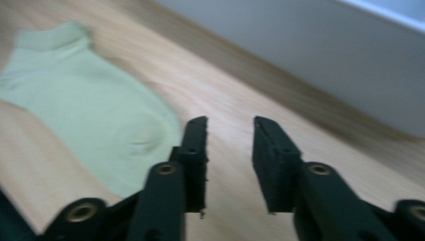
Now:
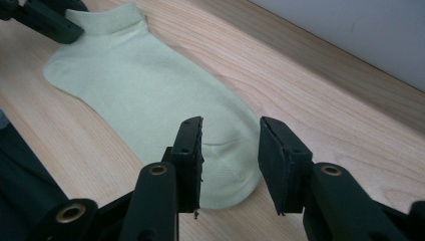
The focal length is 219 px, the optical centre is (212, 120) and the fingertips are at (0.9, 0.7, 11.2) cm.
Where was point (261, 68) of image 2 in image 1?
[188, 74]
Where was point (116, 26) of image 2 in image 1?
[60, 42]
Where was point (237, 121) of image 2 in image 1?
[162, 121]
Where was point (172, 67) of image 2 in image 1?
[109, 78]
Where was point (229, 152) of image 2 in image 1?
[154, 150]
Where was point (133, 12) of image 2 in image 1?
[75, 29]
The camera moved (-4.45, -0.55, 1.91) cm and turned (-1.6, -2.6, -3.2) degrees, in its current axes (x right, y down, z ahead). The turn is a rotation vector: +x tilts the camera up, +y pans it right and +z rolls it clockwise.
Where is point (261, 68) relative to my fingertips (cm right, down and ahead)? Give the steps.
In image 1: (188, 74)
Lens distortion: small
With the camera's turn undone = (188, 74) rotated by (1.6, 2.6, 3.2) degrees = (201, 67)
Disparity in x = 201 − 261 = -60 px
Pixels from centre = 201 − 212 = -11 px
Depth = (focal length × move right − pixels from centre × move ahead) / disparity = (219 × (-4.45) − (-11) × 1.91) / (-60) = (-974.55 − (-21.01)) / (-60) = -953.54 / (-60) = 15.9 cm
Right of the camera = (x − centre x) × depth / focal length = (261 − 212) × 15.9 / 219 = 3.6 cm
Down from the camera = (y − centre y) × depth / focal length = (68 − 120) × 15.9 / 219 = -3.8 cm
From the fingertips = (right, down, depth) − fingertips = (3.6, -3.8, 15.9) − (0.9, 0.7, 11.2) = (2.7, -4.5, 4.7) cm
Between the fingers? no
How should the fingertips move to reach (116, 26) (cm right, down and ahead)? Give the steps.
In image 1: (60, 42)
Lens distortion: small
With the camera's turn undone = (60, 42) rotated by (1.6, 2.6, 3.2) degrees = (77, 29)
Disparity in x = 77 − 116 = -39 px
Pixels from centre = 77 − 212 = -135 px
Depth = (focal length × move right − pixels from centre × move ahead) / disparity = (219 × (-4.45) − (-135) × 1.91) / (-39) = (-974.55 − (-257.85)) / (-39) = -716.7 / (-39) = 18.4 cm
Right of the camera = (x − centre x) × depth / focal length = (116 − 212) × 18.4 / 219 = -8.1 cm
Down from the camera = (y − centre y) × depth / focal length = (26 − 120) × 18.4 / 219 = -7.9 cm
From the fingertips = (right, down, depth) − fingertips = (-8.1, -7.9, 18.4) − (0.9, 0.7, 11.2) = (-9.0, -8.6, 7.2) cm
Between the fingers? no
